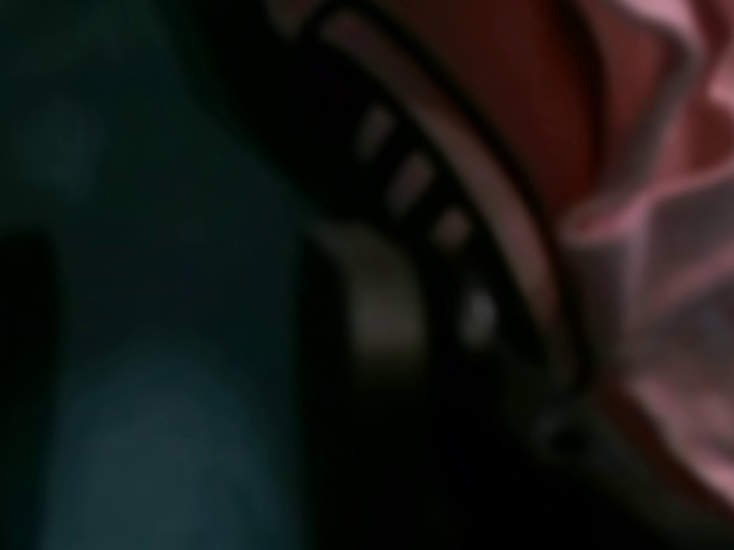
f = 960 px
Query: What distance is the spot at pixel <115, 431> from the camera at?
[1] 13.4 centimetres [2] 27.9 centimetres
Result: [1] 13.4 centimetres
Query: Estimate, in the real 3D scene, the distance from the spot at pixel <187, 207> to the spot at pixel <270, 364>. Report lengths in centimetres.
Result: 2.8 centimetres.
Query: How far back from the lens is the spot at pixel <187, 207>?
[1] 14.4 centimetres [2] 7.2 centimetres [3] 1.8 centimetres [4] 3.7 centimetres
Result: [1] 14.4 centimetres
